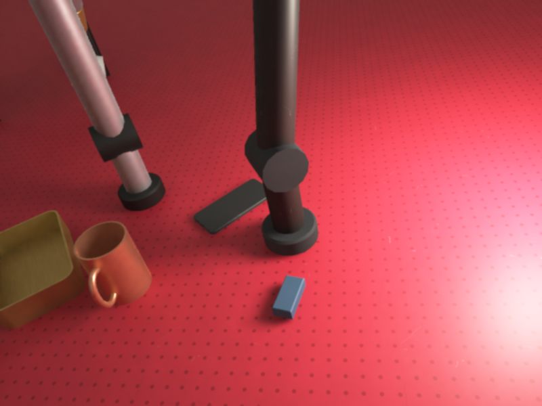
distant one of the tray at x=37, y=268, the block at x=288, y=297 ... tray
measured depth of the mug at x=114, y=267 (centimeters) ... 64.8
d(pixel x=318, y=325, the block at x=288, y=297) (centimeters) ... 5.7
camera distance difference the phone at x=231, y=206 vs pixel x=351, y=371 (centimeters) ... 28.0
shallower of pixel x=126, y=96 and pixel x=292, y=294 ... pixel x=292, y=294
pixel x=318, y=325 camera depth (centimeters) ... 60.8
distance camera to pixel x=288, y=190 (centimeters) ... 63.5
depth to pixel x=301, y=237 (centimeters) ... 69.6
